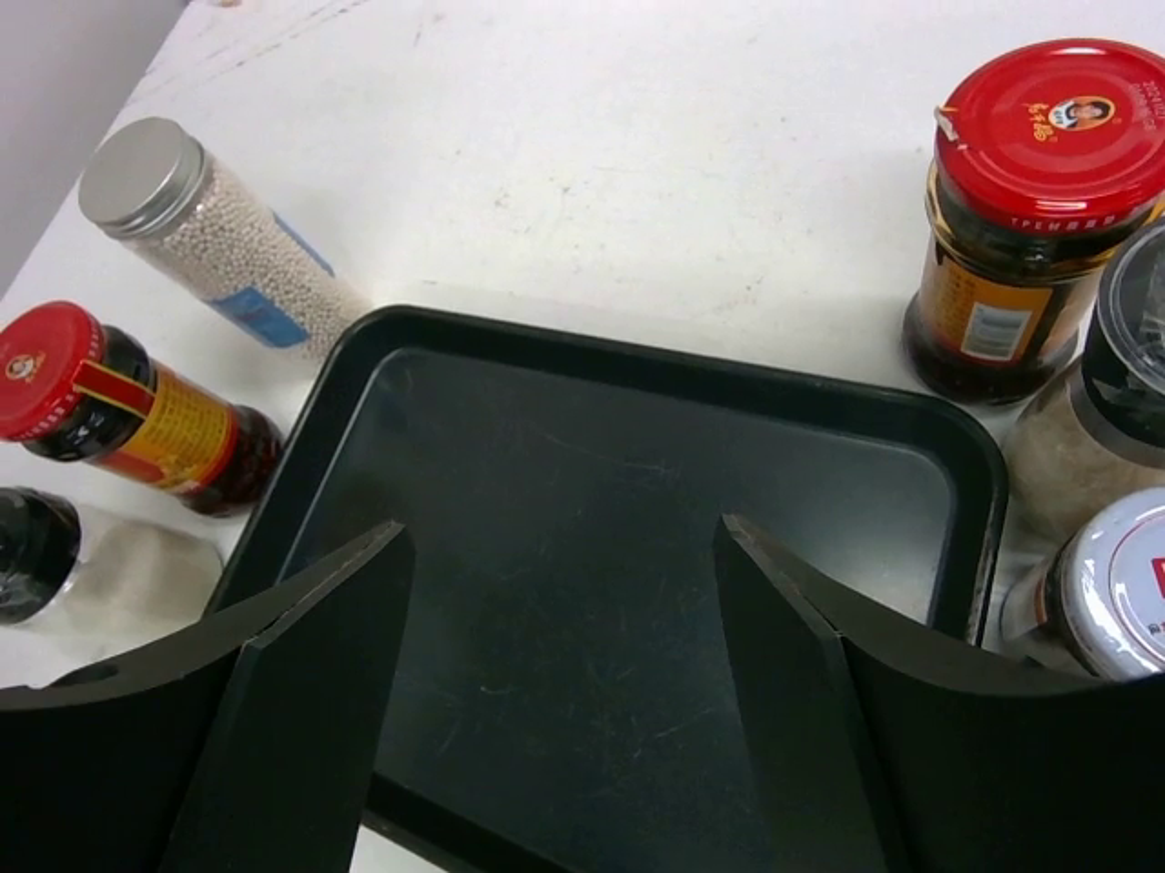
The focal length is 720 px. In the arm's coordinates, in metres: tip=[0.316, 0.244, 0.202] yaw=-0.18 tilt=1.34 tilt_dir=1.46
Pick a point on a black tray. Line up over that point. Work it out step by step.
Black tray: pixel (559, 471)
Where the gripper would land: (707, 665)
Offset right in the picture ≈ -0.066 m
Offset up in the picture ≈ 0.098 m
Picture right, in the arm's axes = (cos(yaw), sin(yaw)) = (cos(-0.18), sin(-0.18)) = (0.984, -0.179)
Picture up, in the arm's axes = (-sin(yaw), cos(yaw)) = (0.179, 0.984)
Move = offset right * picture right + offset up * picture up = -0.066 * (0.984, -0.179) + 0.098 * (0.179, 0.984) = (-0.047, 0.108) m
Target = tip + move = (0.316, 0.244) + (-0.047, 0.108) = (0.269, 0.352) m
Length of the move = sqrt((-0.047)^2 + 0.108^2) = 0.118 m
Lined up before moving (within 0.02 m)? 0.118 >= 0.02, so no
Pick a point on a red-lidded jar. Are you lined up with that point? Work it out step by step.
Red-lidded jar: pixel (1049, 140)
Where the gripper would land: (707, 665)
Offset right in the picture ≈ 0.131 m
Offset up in the picture ≈ 0.115 m
Picture right, in the arm's axes = (cos(yaw), sin(yaw)) = (cos(-0.18), sin(-0.18)) = (0.984, -0.179)
Picture up, in the arm's axes = (-sin(yaw), cos(yaw)) = (0.179, 0.984)
Move = offset right * picture right + offset up * picture up = 0.131 * (0.984, -0.179) + 0.115 * (0.179, 0.984) = (0.149, 0.090) m
Target = tip + move = (0.316, 0.244) + (0.149, 0.090) = (0.465, 0.334) m
Length of the move = sqrt(0.149^2 + 0.090^2) = 0.174 m
Lined up (within 0.02 m)? 0.174 >= 0.02, so no
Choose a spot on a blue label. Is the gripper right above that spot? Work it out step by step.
Blue label: pixel (244, 308)
Where the gripper would land: (707, 665)
Offset right in the picture ≈ -0.205 m
Offset up in the picture ≈ 0.175 m
Picture right, in the arm's axes = (cos(yaw), sin(yaw)) = (cos(-0.18), sin(-0.18)) = (0.984, -0.179)
Picture up, in the arm's axes = (-sin(yaw), cos(yaw)) = (0.179, 0.984)
Move = offset right * picture right + offset up * picture up = -0.205 * (0.984, -0.179) + 0.175 * (0.179, 0.984) = (-0.170, 0.209) m
Target = tip + move = (0.316, 0.244) + (-0.170, 0.209) = (0.146, 0.453) m
Length of the move = sqrt((-0.170)^2 + 0.209^2) = 0.269 m
Lined up (within 0.02 m)? 0.269 >= 0.02, so no
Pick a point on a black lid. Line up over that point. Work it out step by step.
Black lid: pixel (39, 522)
Where the gripper would land: (707, 665)
Offset right in the picture ≈ -0.268 m
Offset up in the picture ≈ 0.060 m
Picture right, in the arm's axes = (cos(yaw), sin(yaw)) = (cos(-0.18), sin(-0.18)) = (0.984, -0.179)
Picture up, in the arm's axes = (-sin(yaw), cos(yaw)) = (0.179, 0.984)
Move = offset right * picture right + offset up * picture up = -0.268 * (0.984, -0.179) + 0.060 * (0.179, 0.984) = (-0.253, 0.107) m
Target = tip + move = (0.316, 0.244) + (-0.253, 0.107) = (0.063, 0.351) m
Length of the move = sqrt((-0.253)^2 + 0.107^2) = 0.275 m
Lined up before moving (within 0.02 m)? 0.275 >= 0.02, so no
